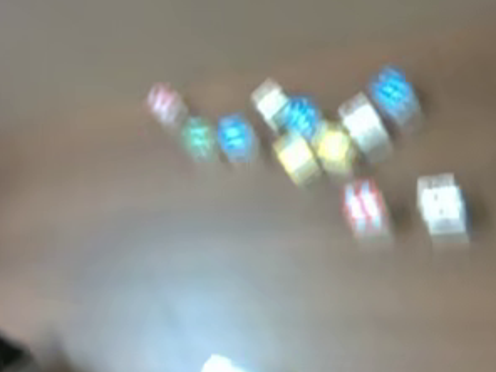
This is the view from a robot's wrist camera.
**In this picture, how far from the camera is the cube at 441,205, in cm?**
44.4

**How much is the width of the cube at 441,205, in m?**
0.036

